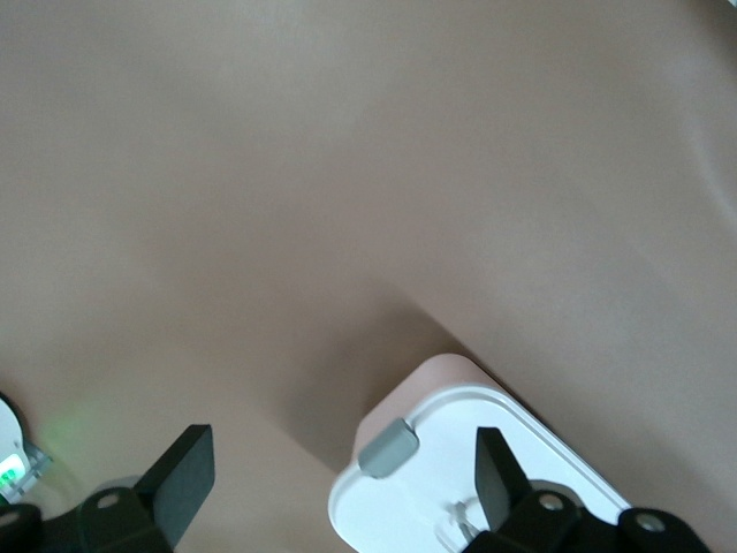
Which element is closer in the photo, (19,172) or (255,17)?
(255,17)

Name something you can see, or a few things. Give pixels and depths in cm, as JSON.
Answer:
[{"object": "latch", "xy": [386, 447], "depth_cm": 43.2}]

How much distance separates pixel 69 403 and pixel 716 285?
2.824 ft

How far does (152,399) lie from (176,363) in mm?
66

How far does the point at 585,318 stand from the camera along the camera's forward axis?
566 mm

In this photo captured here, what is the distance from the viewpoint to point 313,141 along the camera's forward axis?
1.672 ft

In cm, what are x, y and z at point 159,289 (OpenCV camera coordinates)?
(-26.7, 1.0, 55.8)

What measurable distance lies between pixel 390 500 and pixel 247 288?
296 mm

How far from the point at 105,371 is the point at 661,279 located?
0.727 metres

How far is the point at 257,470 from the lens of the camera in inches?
24.75

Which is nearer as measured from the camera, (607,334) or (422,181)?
(422,181)

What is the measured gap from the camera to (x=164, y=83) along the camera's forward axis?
1.618ft

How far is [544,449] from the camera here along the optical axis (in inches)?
17.28

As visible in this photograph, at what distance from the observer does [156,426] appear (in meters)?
0.611

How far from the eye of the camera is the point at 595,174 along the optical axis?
518 mm

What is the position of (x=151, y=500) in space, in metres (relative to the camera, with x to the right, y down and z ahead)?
(-0.057, 0.056, 0.114)

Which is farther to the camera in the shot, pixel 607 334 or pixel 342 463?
pixel 342 463

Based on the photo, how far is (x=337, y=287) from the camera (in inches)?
21.90
